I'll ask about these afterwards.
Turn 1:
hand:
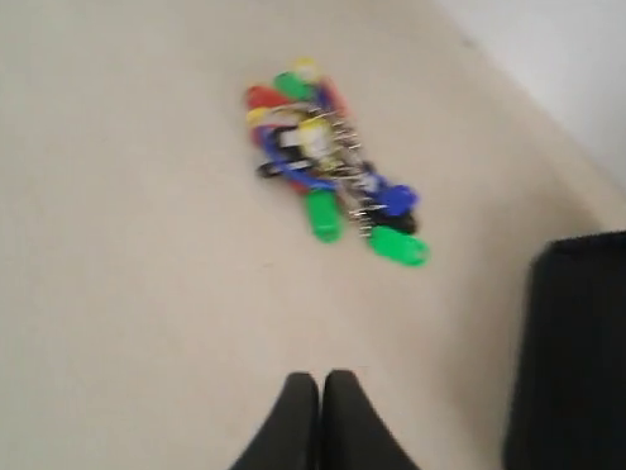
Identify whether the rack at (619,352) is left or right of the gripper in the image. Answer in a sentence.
The side of the gripper that the rack at (619,352) is on is the right.
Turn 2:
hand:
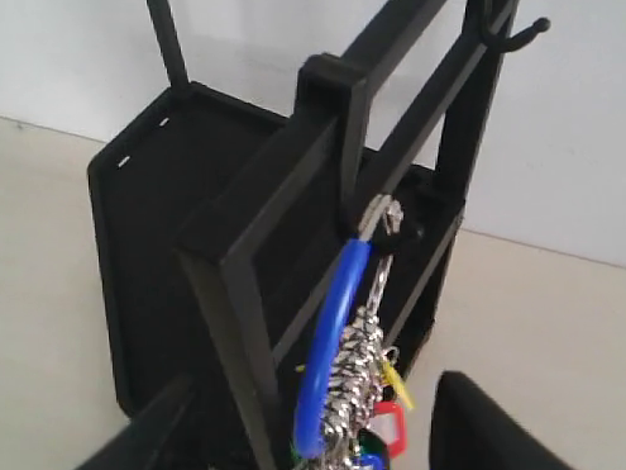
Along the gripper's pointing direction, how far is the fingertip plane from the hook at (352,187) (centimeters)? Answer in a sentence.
Measured along the approach axis, the fingertips are short of the hook at (352,187) by 7.4 cm.
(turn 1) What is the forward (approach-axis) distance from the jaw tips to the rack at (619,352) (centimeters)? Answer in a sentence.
The gripper's remaining advance to be level with the rack at (619,352) is 30.5 cm.
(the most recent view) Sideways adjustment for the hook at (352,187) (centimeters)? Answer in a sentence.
The side-to-side move that centers the gripper on the hook at (352,187) is 0.9 cm to the right.
